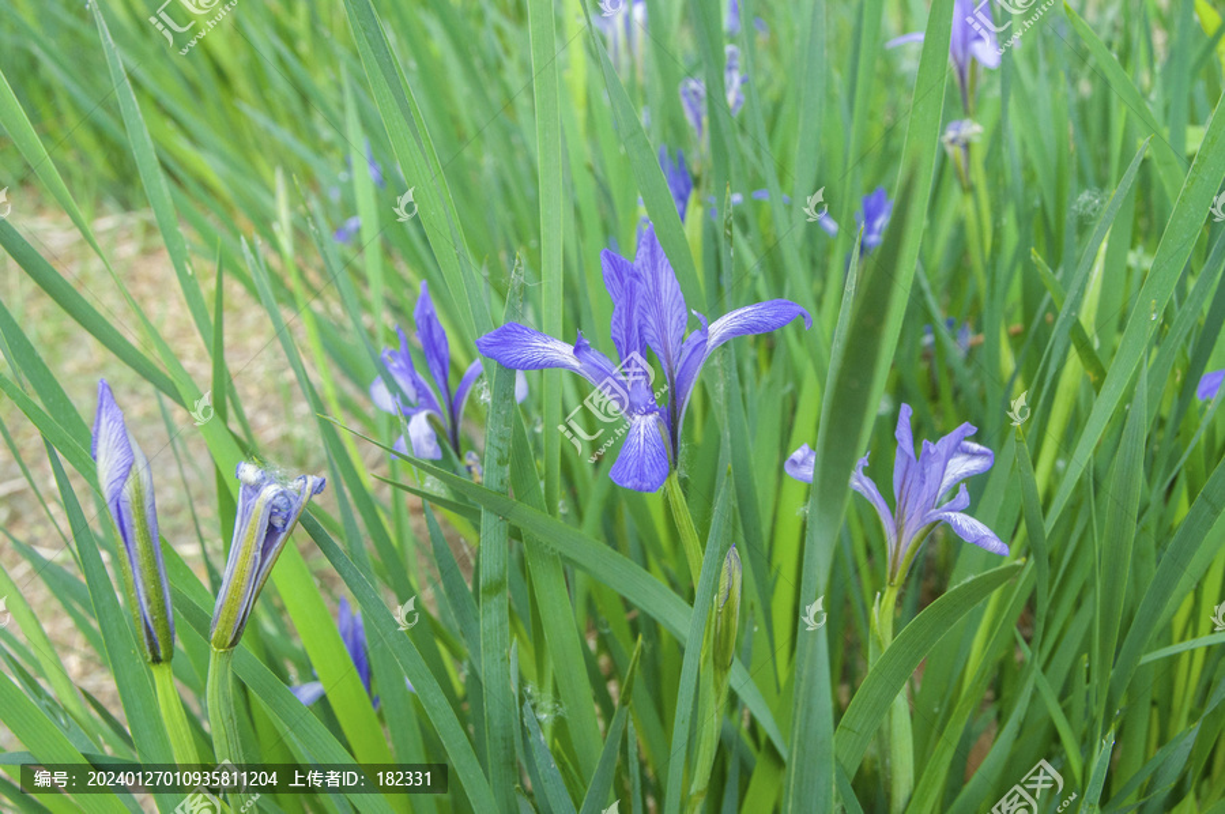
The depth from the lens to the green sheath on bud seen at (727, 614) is 236 mm.
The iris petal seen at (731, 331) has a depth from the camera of 241 mm.
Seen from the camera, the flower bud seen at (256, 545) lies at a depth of 218 mm.
